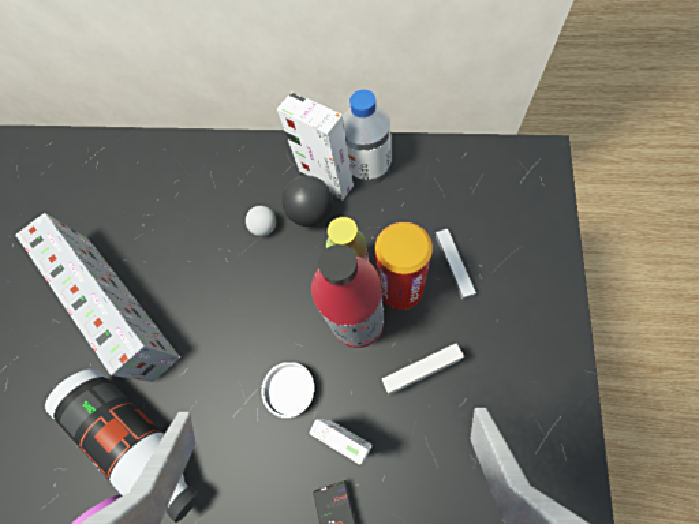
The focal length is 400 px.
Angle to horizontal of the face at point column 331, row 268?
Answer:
1°
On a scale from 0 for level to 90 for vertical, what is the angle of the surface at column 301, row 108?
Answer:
0°
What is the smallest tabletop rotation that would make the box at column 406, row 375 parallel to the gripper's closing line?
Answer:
23°
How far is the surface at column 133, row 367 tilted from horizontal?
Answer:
90°
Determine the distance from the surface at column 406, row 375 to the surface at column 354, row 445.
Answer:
3.7 inches
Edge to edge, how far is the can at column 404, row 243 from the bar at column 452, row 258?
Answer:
1.5 inches
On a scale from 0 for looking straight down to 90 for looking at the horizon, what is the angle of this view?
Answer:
23°
